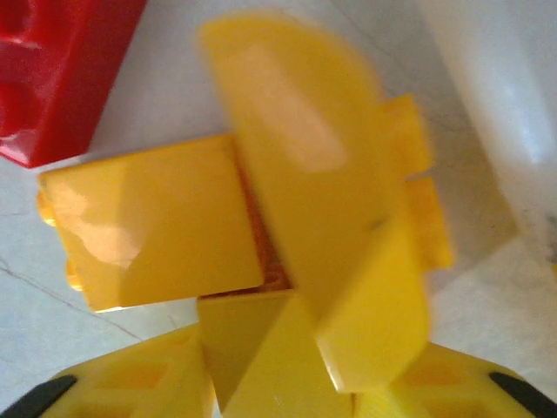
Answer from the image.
[request] When adding a border on one side to centre the yellow square brick at pixel (149,226), which side is left without a border, left or right?
[reply] right
[request] To guide a person at the camera from the yellow square brick at pixel (149,226) to the red brick at pixel (61,70), do I say go right or left?
[reply] left
[request] If this image were mirrored top-to-bottom, would the blurred yellow curved brick at pixel (313,200) then be to the left or right of the red brick at pixel (61,70)?
[reply] right
